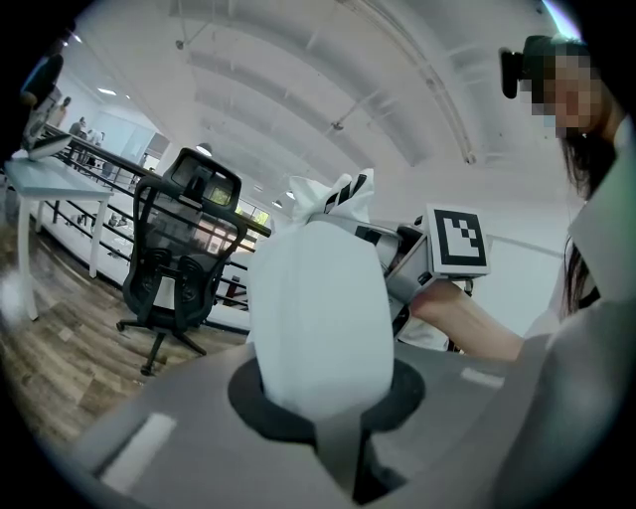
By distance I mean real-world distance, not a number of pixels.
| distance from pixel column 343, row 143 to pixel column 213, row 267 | 4054 mm |
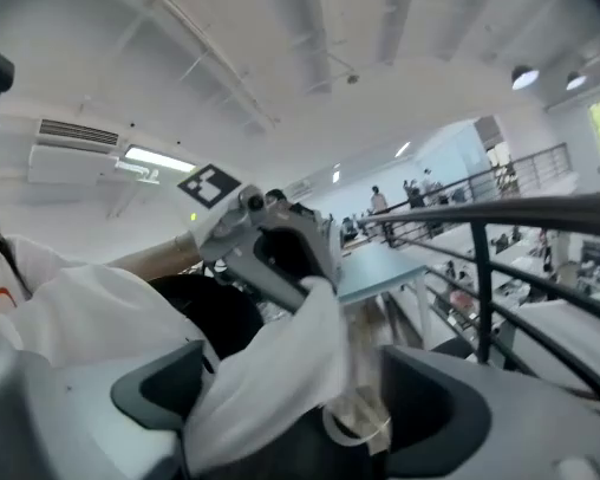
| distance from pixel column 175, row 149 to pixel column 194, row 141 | 399 mm |
